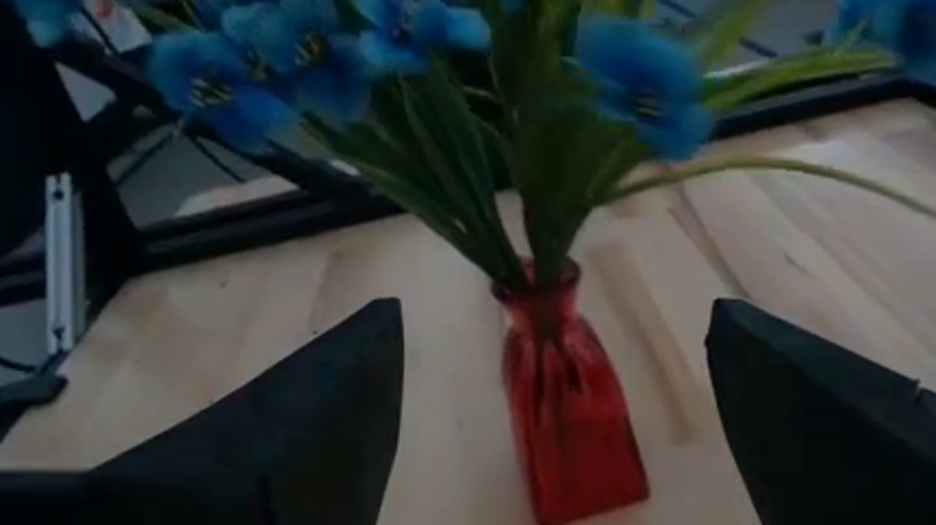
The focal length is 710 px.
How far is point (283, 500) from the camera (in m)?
0.060
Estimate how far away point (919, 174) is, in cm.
49.6
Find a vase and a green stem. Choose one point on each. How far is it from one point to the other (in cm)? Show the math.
Vase: pixel (570, 417), depth: about 28.8 cm
Green stem: pixel (897, 196), depth: about 47.7 cm
Offset in the image plane: about 25.9 cm
Depth offset = 47.7 - 28.8 = 18.9 cm
Straight-line distance = sqrt(offset in the image plane^2 + depth offset^2) = sqrt(25.9^2 + 18.9^2) = 32.1 cm
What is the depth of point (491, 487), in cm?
33.0
